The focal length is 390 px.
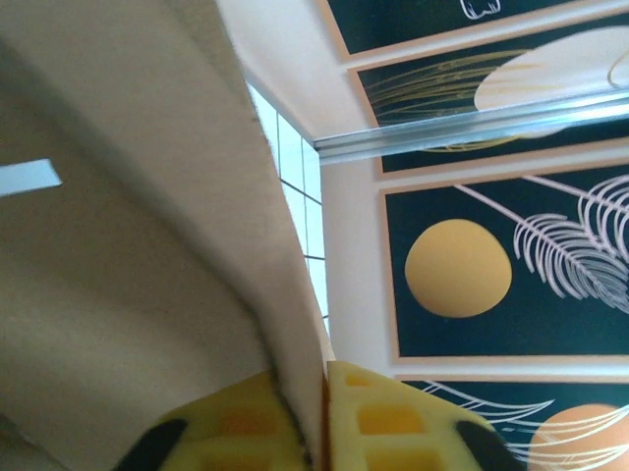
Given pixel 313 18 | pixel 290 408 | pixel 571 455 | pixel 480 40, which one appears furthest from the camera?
pixel 571 455

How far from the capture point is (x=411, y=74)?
54.2cm

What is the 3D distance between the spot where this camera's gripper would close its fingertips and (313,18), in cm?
41.6

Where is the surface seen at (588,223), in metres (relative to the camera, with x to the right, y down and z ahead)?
(0.463, -0.024, 0.647)

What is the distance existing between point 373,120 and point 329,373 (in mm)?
661

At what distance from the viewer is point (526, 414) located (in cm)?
64.2

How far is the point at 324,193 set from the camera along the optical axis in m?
0.78

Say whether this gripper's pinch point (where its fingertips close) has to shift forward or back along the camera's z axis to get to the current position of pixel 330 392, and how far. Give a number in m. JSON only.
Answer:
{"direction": "back", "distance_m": 0.019}

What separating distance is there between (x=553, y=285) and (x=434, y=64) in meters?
0.42

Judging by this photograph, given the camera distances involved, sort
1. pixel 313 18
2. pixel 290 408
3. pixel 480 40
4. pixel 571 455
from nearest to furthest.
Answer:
pixel 290 408, pixel 313 18, pixel 480 40, pixel 571 455

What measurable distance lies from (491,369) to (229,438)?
712mm

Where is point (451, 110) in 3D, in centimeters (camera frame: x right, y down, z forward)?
(24.0, -22.0, 66.8)

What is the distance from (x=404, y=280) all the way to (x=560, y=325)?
0.870 ft

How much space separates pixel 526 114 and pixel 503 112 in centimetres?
3.7

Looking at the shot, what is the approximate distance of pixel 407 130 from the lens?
0.72 m

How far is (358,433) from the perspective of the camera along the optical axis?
0.06m

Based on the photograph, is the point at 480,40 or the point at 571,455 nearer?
the point at 480,40

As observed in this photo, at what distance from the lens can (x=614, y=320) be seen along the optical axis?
0.62 metres

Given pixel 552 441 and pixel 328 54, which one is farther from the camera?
pixel 552 441

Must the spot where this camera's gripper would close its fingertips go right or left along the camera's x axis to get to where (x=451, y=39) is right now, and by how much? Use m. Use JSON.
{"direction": "right", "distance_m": 0.167}

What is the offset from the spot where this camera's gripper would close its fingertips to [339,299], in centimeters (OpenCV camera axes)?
(5.0, 8.5, 65.3)

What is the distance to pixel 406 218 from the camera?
2.407 ft

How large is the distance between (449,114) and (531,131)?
148mm

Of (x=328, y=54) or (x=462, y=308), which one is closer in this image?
(x=328, y=54)

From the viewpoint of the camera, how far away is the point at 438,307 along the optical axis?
70.0cm

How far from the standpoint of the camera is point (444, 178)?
28.40 inches

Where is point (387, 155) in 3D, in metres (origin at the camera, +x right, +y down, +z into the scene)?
(0.146, -0.160, 0.755)
